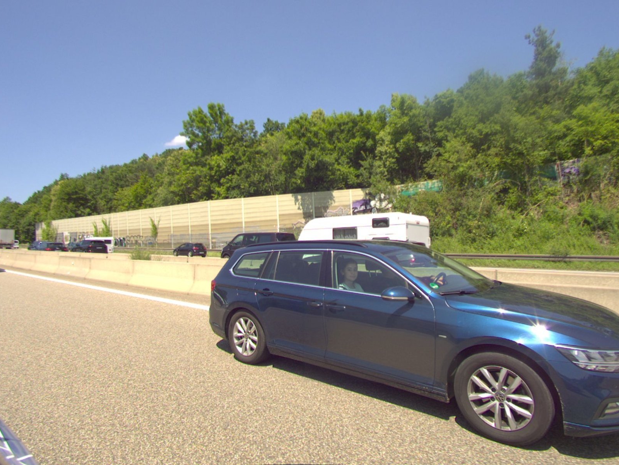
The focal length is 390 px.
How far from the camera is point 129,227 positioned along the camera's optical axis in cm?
5565

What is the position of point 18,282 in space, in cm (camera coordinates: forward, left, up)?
(1402, 1079, -180)

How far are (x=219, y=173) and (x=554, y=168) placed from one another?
1325 inches

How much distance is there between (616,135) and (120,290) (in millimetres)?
34577

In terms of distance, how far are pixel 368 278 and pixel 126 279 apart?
10000 millimetres

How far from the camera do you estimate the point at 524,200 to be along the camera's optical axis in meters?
31.3

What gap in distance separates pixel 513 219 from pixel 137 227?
153 ft

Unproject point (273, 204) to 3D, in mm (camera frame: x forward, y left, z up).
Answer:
(42506, 4005, 2984)

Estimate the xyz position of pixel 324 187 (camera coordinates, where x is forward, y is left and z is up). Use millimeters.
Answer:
(43106, -1625, 4842)

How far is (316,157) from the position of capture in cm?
3963

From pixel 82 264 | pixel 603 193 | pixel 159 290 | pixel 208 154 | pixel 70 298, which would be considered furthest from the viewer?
pixel 208 154

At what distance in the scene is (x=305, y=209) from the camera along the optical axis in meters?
41.9

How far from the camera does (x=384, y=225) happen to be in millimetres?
15175

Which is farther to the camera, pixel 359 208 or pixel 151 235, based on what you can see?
pixel 151 235

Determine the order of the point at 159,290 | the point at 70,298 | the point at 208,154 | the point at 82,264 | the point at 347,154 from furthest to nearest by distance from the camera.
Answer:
the point at 208,154 → the point at 347,154 → the point at 82,264 → the point at 159,290 → the point at 70,298

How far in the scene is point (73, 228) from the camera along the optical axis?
2804 inches

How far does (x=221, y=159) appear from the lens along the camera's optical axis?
45553mm

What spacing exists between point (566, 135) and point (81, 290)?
3888 cm

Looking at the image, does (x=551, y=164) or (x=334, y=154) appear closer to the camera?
(x=551, y=164)

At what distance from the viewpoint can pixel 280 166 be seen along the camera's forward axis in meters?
42.8

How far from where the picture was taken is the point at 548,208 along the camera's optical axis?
2874 cm

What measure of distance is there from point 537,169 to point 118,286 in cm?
3288
